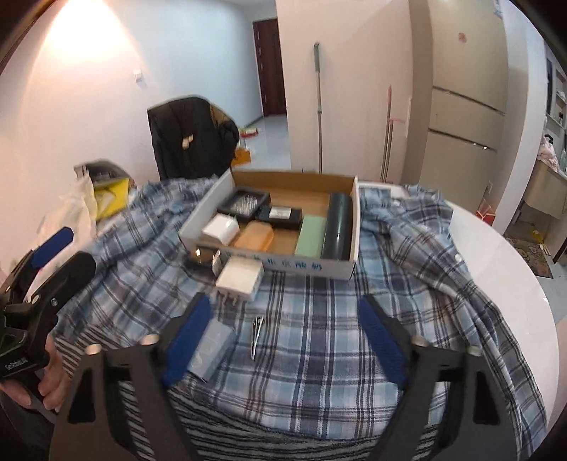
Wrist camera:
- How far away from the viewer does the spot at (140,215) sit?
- 36 centimetres.
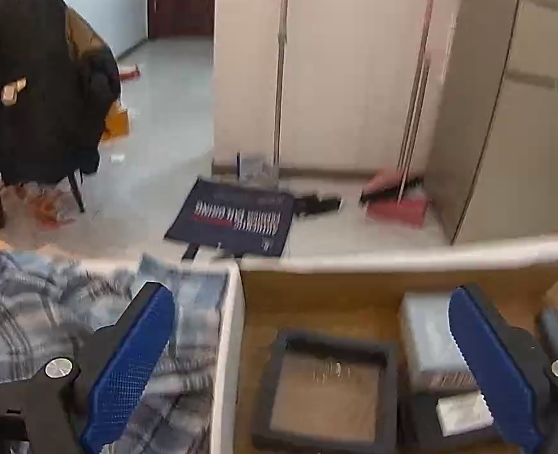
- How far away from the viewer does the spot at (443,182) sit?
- 145 centimetres.
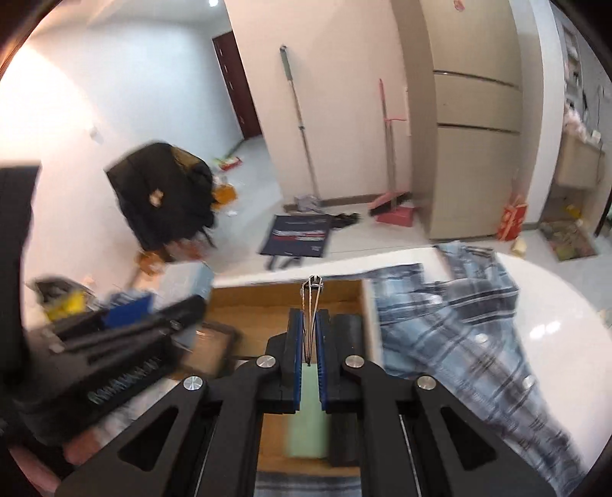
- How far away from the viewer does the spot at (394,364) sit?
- 20 centimetres.
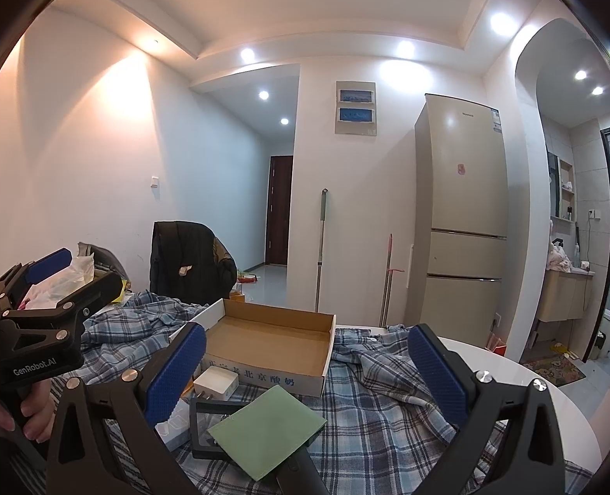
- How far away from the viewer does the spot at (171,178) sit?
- 203 centimetres.
